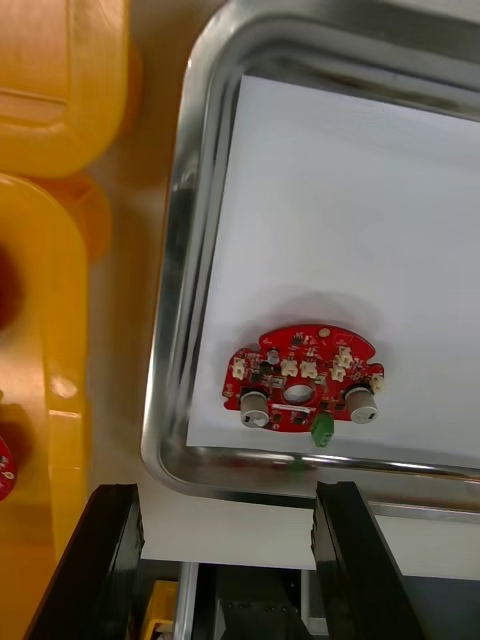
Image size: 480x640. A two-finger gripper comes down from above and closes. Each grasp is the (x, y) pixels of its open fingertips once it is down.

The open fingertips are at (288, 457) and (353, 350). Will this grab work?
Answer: No

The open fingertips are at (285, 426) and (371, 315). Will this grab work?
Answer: Yes

